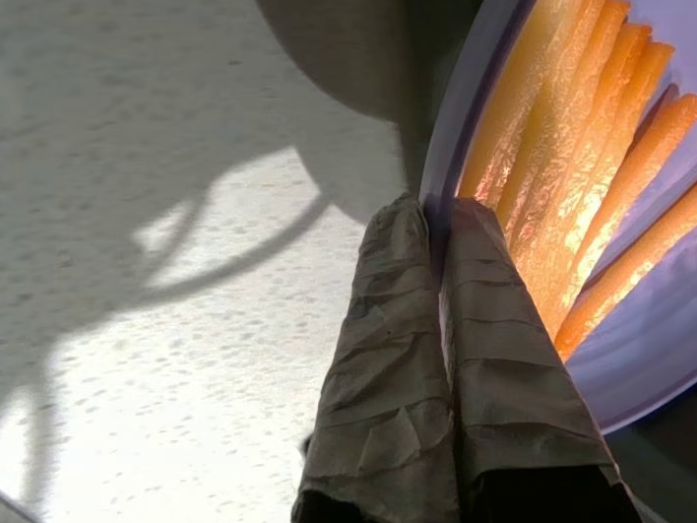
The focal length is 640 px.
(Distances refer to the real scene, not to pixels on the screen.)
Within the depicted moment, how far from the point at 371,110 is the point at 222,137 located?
0.205 ft

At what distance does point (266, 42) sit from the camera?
0.684 ft

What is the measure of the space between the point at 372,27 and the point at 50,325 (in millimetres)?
150

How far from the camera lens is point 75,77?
17.9cm

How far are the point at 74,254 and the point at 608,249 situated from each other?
6.55 inches

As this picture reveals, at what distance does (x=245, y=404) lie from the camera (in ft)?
0.95

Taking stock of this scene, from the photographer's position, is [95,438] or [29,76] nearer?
[29,76]

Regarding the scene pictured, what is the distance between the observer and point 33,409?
0.738 feet

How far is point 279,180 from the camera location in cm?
24.0

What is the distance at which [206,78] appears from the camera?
20.3cm

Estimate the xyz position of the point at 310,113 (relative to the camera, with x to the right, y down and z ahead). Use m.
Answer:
(-0.014, -0.054, 0.234)

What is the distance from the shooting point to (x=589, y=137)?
155 mm

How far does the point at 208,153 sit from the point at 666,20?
0.14 m

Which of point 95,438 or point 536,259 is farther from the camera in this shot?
point 95,438

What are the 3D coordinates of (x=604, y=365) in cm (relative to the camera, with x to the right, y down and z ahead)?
(8.8, 3.6, 21.8)

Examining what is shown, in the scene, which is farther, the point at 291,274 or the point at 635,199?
the point at 291,274

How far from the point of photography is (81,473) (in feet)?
0.83

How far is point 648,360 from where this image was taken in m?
0.22

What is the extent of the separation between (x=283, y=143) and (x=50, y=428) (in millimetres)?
132

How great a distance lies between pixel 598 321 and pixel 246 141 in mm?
130

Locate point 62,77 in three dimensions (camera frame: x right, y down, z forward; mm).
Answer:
(-78, -50, 177)
